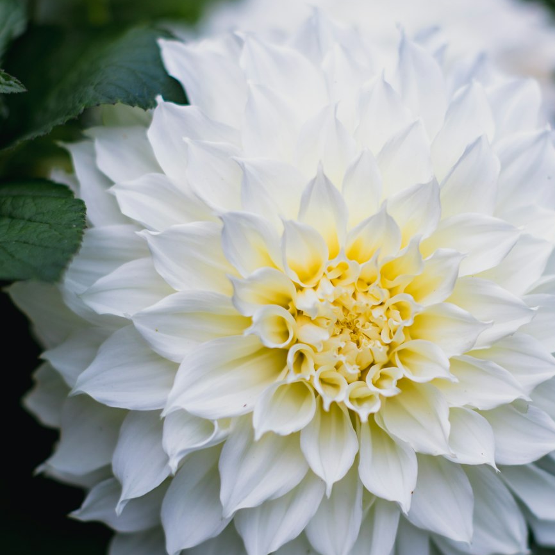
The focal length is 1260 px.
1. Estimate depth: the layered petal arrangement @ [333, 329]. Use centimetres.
31.3cm
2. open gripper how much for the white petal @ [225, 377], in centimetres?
1.9cm
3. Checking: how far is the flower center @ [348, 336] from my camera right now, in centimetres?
31.5cm
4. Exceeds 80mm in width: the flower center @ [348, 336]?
Nope
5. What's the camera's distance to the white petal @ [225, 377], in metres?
0.306m
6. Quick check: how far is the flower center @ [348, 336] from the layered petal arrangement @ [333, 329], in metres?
0.005m
